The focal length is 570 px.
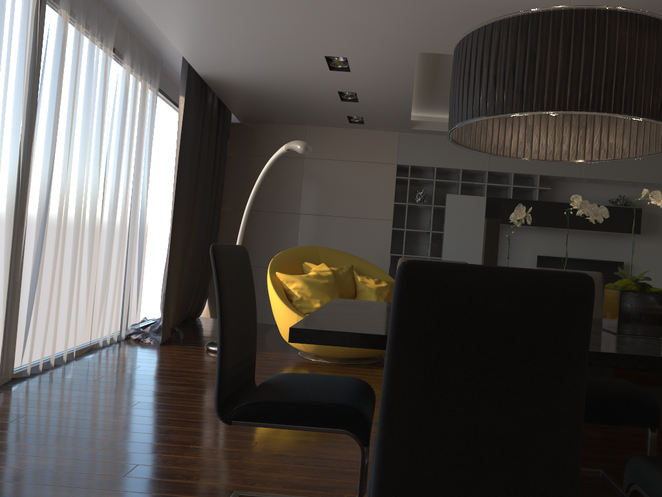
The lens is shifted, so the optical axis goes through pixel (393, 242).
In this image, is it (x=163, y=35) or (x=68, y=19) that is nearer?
(x=68, y=19)

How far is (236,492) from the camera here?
7.19 feet

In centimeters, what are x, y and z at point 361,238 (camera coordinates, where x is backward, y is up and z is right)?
(-703, 5, -40)

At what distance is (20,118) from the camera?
3287 millimetres

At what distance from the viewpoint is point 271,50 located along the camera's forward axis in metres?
4.48

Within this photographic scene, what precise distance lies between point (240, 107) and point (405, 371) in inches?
232

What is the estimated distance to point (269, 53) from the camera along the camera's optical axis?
4.54 metres

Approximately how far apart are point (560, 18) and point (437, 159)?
543 cm

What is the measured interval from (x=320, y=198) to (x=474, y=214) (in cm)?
190

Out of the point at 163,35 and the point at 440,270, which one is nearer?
the point at 440,270

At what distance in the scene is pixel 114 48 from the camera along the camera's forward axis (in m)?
4.70

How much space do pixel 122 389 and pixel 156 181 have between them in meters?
3.04

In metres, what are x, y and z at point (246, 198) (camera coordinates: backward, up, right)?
(-7.18, 0.56, -1.85)

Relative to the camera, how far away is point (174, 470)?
239 centimetres

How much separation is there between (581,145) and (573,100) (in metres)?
0.50

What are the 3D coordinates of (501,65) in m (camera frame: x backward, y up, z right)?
(-1.72, 0.54, 0.33)

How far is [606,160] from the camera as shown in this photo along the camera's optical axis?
2288 millimetres

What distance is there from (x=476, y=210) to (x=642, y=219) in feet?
7.36

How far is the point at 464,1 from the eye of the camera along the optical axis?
3373 mm

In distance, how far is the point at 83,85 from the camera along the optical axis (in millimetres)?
4114

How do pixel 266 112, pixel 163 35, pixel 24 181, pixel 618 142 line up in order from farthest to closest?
1. pixel 266 112
2. pixel 163 35
3. pixel 24 181
4. pixel 618 142

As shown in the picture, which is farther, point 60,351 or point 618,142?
point 60,351

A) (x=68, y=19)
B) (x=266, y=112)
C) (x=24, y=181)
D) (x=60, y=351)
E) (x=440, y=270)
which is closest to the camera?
(x=440, y=270)
